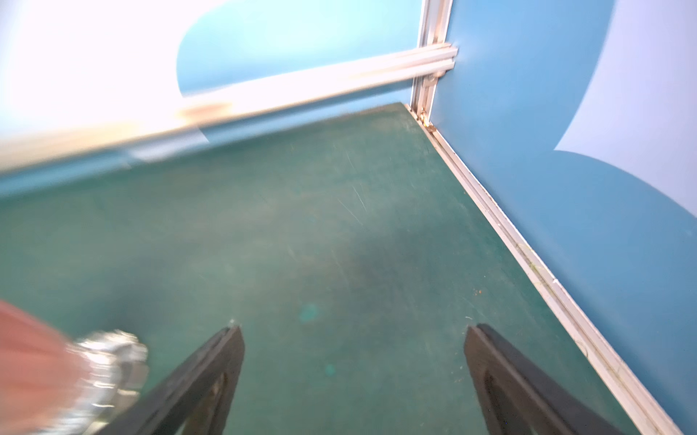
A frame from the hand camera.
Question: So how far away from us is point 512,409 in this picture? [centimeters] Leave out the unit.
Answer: 7.7

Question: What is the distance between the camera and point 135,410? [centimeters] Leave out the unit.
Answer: 5.8

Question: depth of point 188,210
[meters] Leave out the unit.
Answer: 0.366

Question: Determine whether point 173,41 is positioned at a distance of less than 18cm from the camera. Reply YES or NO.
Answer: NO

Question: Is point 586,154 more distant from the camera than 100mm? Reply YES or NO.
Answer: YES

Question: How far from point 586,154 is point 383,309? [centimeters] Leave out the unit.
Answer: 25.1

